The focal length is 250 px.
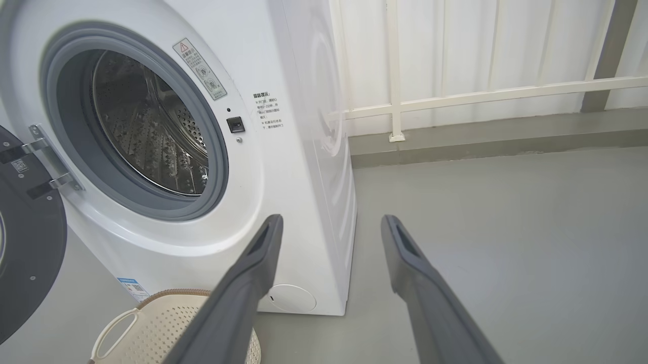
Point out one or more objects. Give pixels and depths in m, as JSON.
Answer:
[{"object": "white railing", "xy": [456, 99], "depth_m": 0.987}]

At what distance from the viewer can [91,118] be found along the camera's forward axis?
1.524 feet

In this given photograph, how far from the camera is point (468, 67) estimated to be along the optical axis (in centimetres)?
94.2

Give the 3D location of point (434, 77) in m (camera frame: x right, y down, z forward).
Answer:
(0.434, -0.408, 0.980)

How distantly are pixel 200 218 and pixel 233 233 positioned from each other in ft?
0.230

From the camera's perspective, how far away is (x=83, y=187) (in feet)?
1.575

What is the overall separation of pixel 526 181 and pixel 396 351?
2.326 ft

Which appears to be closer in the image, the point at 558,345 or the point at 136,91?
the point at 558,345

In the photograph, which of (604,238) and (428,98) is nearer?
(604,238)

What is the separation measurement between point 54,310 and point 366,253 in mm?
988

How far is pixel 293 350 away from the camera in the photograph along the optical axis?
50.0 centimetres

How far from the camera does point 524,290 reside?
502 millimetres

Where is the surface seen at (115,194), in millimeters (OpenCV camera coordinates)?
(-411, 27, 477)

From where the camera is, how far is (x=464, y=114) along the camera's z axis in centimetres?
108.0

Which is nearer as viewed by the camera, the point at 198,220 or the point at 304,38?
the point at 304,38

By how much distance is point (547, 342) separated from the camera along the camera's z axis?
16.16 inches

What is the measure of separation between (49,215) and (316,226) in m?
0.501

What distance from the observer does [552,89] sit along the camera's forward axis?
0.919 meters
